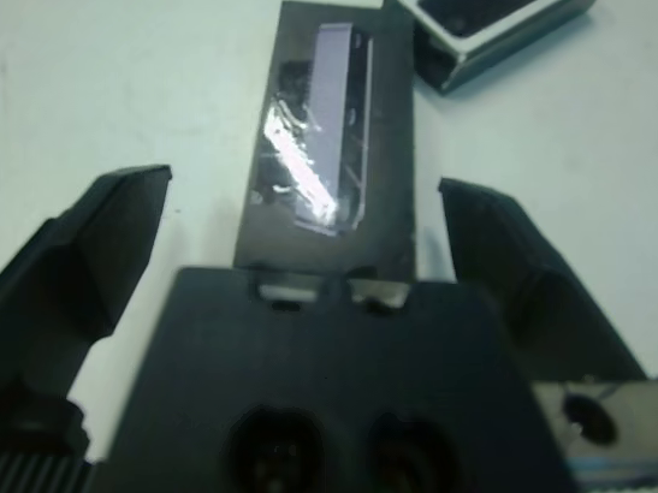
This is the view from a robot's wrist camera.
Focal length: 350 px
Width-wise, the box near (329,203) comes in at 2.0 inches.
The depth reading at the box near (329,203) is 4.3 inches.
